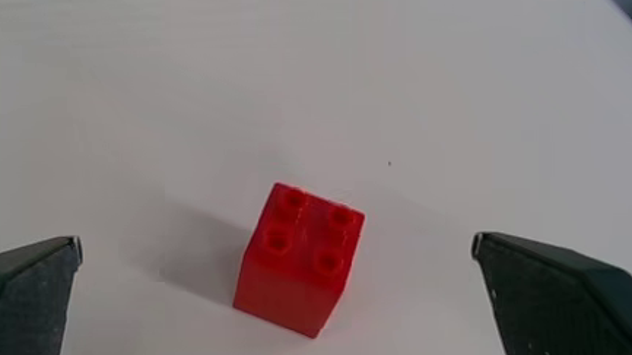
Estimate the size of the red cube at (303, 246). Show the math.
Physical span ≈ 4.2 cm
Edges: (274, 321), (322, 199)
Span in pixels = √((322 - 274)² + (321 - 199)²) = 131 px
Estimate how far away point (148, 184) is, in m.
0.214
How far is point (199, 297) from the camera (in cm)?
19.0
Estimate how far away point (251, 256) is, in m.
0.163
